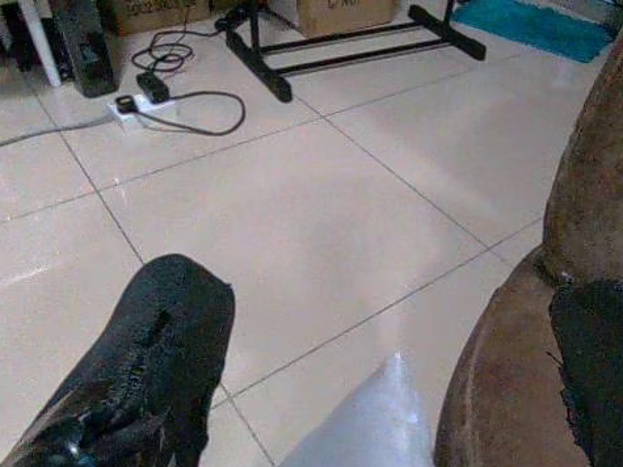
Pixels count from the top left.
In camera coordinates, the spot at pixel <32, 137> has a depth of 1199 millimetres.
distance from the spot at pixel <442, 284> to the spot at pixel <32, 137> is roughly 928 millimetres
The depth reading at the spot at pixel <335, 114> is 1279 millimetres.
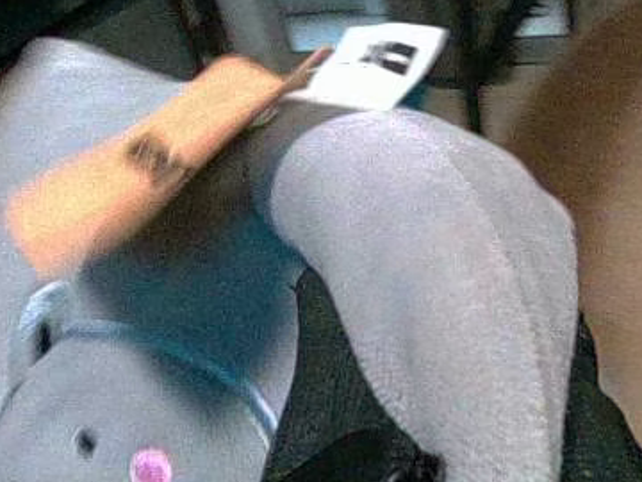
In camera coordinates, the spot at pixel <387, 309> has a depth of 65 millimetres.
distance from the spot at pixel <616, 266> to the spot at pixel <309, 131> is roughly 327 millimetres
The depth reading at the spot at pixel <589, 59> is 438 millimetres.
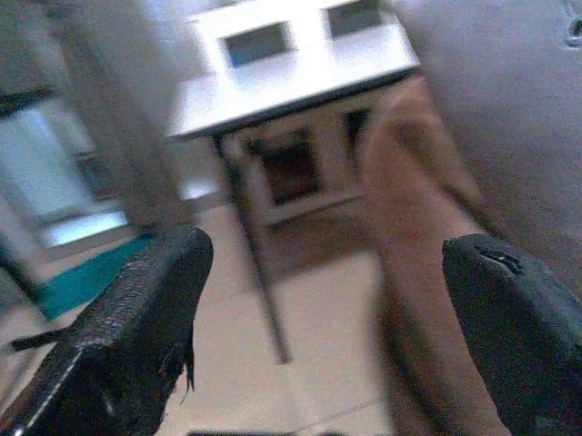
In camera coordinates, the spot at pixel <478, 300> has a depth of 82 millimetres.
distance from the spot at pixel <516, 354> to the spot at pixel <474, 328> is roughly 14 millimetres
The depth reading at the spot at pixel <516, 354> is 71 millimetres.
